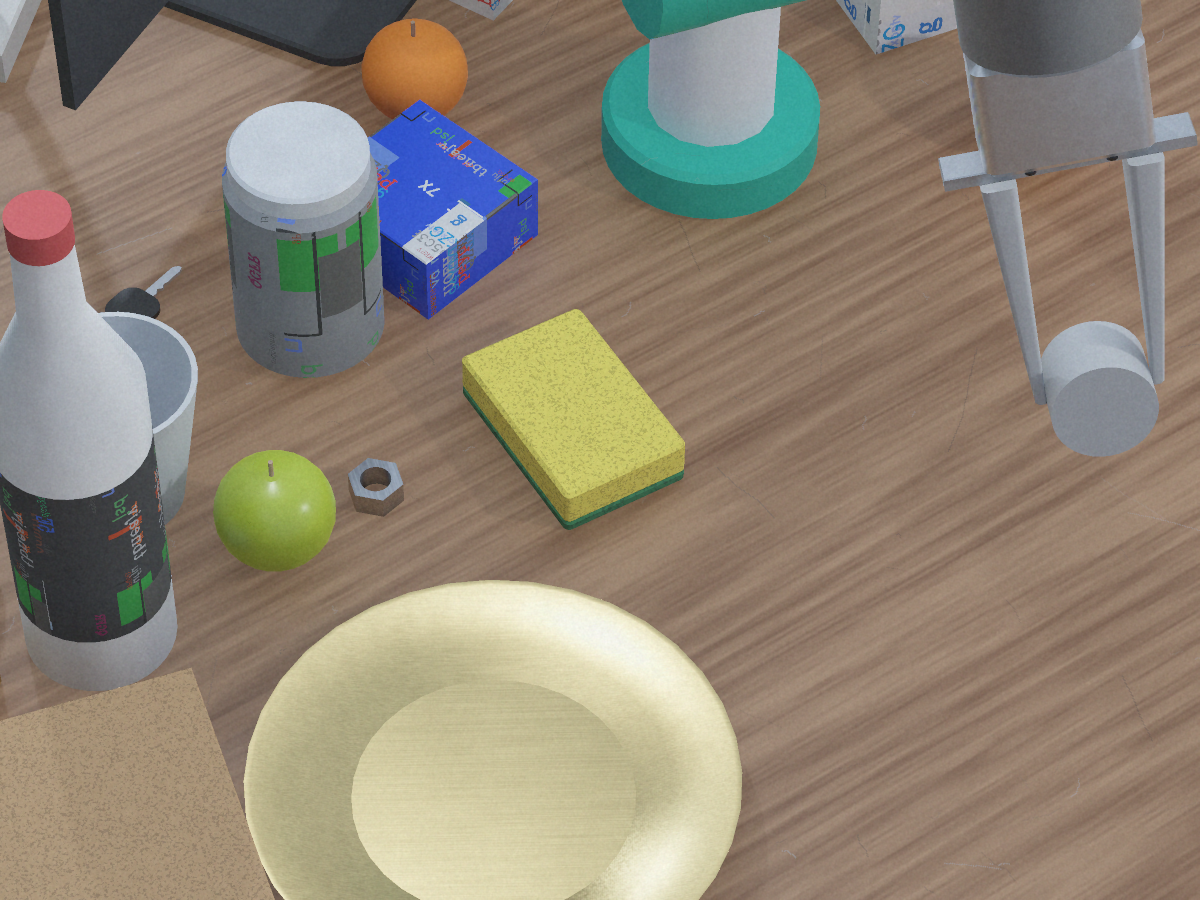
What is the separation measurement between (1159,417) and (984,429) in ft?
0.307

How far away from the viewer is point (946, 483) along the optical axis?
187.9 centimetres

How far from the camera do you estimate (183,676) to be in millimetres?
1705

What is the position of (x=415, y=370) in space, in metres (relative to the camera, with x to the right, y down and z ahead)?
(-0.098, -0.042, 1.925)

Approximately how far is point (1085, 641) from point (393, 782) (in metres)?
0.356

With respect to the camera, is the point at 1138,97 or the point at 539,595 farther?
the point at 539,595

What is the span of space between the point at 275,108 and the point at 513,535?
25.1 cm

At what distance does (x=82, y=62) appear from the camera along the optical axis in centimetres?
192.5

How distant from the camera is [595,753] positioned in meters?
1.762

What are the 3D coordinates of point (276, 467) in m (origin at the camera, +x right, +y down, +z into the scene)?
(-0.162, 0.009, 1.807)

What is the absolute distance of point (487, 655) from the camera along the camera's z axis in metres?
1.794

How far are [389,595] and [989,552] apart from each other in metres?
0.307

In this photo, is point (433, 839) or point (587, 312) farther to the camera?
point (587, 312)

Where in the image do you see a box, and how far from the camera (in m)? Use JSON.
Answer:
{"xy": [445, 208], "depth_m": 1.939}

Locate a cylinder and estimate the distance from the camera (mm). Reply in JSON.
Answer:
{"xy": [1099, 389], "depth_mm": 1551}

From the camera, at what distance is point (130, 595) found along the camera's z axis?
1.741m

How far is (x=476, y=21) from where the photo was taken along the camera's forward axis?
2.098m

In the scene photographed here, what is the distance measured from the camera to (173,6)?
2.095 meters

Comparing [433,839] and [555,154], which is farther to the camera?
[555,154]
